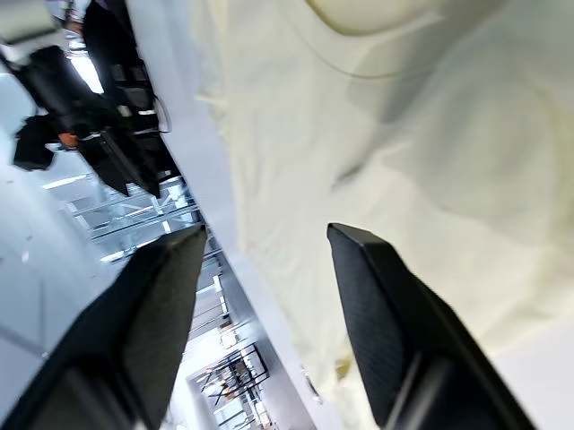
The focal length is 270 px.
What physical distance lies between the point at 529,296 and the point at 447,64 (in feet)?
0.300

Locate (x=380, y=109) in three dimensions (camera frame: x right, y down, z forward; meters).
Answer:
(0.046, -0.056, 0.130)

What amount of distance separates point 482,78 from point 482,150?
0.024 m

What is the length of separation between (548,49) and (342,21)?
8.8cm

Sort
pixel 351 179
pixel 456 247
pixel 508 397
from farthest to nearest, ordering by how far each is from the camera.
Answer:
pixel 351 179 → pixel 456 247 → pixel 508 397

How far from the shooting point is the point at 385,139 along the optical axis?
0.437 ft

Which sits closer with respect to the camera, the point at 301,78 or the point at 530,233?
the point at 530,233

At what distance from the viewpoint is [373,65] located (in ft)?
0.410

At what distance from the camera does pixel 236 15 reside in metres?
0.203

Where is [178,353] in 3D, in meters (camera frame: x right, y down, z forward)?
(-0.029, 0.035, 0.075)

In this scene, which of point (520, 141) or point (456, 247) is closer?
point (520, 141)

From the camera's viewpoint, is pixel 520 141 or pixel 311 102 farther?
pixel 311 102

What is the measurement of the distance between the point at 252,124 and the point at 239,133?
0.134 feet

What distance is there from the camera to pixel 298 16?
153 mm

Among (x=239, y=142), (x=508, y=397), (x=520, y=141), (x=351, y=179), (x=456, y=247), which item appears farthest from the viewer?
(x=239, y=142)

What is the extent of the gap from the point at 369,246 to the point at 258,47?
0.191m

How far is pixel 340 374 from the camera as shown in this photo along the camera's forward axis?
0.311 m

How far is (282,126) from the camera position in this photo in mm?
217

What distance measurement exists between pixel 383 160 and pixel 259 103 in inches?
5.43

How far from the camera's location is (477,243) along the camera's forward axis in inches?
4.36

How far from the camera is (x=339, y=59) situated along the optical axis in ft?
0.463

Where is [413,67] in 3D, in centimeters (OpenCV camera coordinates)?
(5.2, -6.4, 10.9)

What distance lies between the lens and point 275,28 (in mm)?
175
